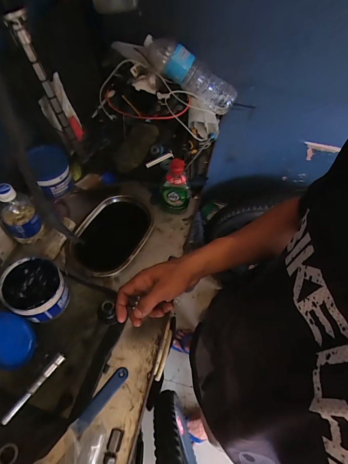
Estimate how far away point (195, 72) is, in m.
0.799
